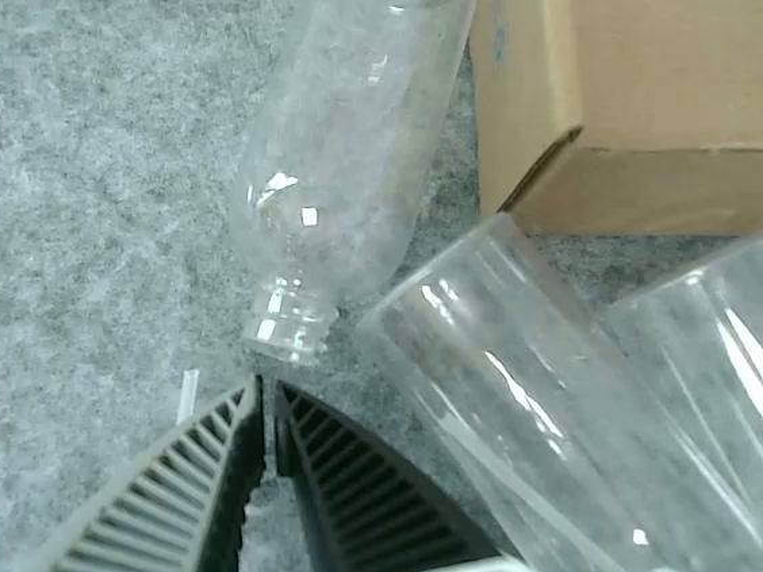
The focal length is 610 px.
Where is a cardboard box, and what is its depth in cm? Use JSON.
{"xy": [620, 107], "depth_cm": 17.7}
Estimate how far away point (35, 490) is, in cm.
14.6
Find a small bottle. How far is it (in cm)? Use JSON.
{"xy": [371, 107], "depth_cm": 16.7}
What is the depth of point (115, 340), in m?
0.157
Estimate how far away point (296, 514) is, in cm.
14.5
